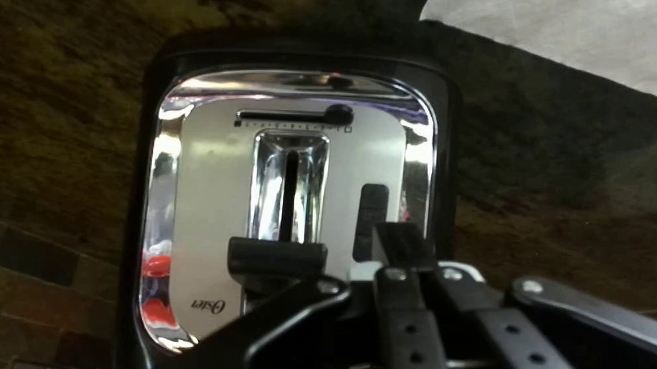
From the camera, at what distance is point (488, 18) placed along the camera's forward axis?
241mm

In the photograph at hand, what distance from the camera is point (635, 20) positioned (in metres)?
0.24

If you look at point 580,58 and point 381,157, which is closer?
point 381,157

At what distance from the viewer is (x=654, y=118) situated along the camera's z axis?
1.012ft

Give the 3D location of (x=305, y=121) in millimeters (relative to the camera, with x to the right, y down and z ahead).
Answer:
(-12, -30, 234)

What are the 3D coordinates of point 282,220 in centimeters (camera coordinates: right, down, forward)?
(-2.1, 1.6, 21.8)

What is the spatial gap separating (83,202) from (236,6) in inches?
12.66

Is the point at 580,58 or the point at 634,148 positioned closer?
the point at 580,58

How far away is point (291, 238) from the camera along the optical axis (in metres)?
0.21

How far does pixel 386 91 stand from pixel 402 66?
16 millimetres

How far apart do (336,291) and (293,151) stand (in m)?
0.12

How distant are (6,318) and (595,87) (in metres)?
0.59

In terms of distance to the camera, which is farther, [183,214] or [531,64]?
[531,64]

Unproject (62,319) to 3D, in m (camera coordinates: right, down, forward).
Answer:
(-0.323, 0.165, 0.565)

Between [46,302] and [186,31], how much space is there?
44.8 cm

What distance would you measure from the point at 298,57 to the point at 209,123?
5.4 centimetres

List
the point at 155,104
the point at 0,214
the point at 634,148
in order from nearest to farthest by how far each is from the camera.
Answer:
the point at 155,104, the point at 634,148, the point at 0,214

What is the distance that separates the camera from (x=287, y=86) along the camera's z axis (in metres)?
0.24

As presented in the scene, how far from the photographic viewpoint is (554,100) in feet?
0.98

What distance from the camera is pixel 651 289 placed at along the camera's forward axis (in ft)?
1.95

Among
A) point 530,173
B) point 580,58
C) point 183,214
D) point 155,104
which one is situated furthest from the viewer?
point 530,173

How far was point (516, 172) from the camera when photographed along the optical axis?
1.231ft

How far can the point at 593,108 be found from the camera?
303 mm
